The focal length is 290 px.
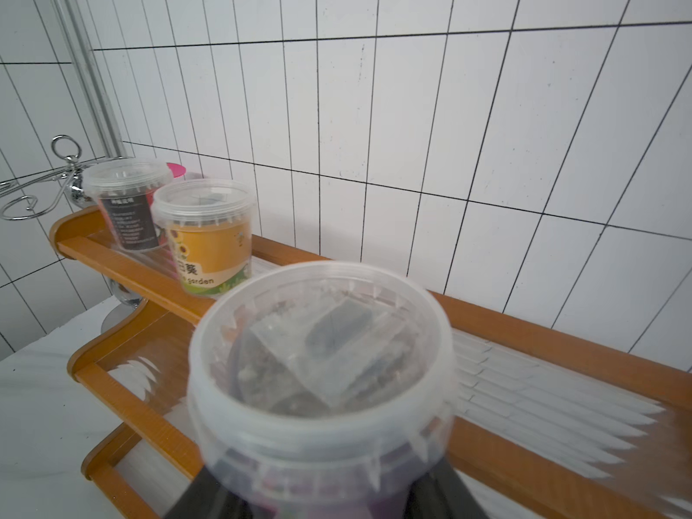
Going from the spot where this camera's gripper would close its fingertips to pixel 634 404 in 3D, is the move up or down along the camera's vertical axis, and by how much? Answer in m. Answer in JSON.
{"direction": "down", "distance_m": 0.022}

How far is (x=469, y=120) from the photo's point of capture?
33.4 centimetres

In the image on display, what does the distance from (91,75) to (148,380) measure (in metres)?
0.614

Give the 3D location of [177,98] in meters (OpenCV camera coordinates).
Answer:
(-0.306, -0.271, 0.505)

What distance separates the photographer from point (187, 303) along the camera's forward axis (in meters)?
0.199

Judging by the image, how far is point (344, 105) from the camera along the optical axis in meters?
0.384

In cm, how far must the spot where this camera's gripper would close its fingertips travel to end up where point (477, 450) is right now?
7.7

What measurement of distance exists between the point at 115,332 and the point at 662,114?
1.937ft

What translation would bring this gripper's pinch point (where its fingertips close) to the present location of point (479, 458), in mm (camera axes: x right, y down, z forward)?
(62, 29, 33)

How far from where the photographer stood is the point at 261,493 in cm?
5.7

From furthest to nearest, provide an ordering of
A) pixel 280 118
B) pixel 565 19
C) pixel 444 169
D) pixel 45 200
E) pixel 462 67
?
pixel 45 200
pixel 280 118
pixel 444 169
pixel 462 67
pixel 565 19

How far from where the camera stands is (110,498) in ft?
1.080

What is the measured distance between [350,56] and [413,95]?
89mm

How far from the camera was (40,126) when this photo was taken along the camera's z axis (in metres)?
0.519

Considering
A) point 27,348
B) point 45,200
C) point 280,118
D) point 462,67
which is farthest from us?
point 45,200

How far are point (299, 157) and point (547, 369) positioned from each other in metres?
0.391

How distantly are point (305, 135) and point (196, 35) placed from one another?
0.226 meters

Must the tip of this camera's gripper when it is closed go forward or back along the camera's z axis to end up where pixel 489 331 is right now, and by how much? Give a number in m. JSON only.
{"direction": "forward", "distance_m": 0.106}

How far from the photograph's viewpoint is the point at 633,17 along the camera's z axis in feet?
0.836

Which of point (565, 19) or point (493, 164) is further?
point (493, 164)

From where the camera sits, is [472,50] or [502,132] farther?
[502,132]

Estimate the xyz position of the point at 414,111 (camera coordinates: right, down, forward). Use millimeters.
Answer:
(81, -165, 353)

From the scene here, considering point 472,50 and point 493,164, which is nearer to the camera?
point 472,50

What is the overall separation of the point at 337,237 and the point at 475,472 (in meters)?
0.385

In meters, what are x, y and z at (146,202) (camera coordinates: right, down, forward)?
(-0.175, -0.047, 0.243)

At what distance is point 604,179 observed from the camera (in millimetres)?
309

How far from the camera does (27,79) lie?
1.610 ft
